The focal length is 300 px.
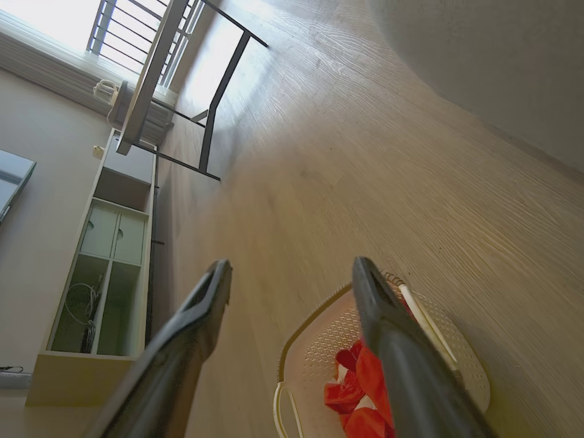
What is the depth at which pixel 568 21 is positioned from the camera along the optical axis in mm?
154

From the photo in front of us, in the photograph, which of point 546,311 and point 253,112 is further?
point 253,112

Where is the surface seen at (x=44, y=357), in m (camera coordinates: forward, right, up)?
(1.043, -0.887, -0.497)

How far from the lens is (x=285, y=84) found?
122.8 centimetres

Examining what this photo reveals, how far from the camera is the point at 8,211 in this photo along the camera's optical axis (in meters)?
1.726

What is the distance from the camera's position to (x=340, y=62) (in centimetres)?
95.0

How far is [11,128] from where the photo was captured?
2.258 m

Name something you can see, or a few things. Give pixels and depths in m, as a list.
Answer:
- basket (325, 340): 0.493 m
- black-legged table (216, 96): 1.532 m
- low cabinet (105, 267): 1.506 m

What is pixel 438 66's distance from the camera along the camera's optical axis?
0.982 feet

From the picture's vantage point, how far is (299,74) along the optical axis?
1.153 m

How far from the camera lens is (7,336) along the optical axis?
4.313 feet

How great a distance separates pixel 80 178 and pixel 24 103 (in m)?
1.037

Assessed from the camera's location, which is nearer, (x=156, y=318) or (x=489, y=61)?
(x=489, y=61)

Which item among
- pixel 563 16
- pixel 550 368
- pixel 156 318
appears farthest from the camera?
pixel 156 318

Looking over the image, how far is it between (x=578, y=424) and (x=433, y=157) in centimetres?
44.1

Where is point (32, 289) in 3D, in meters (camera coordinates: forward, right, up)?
(1.526, -1.363, -0.370)

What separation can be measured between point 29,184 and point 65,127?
934mm

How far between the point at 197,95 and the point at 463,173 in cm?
247.3
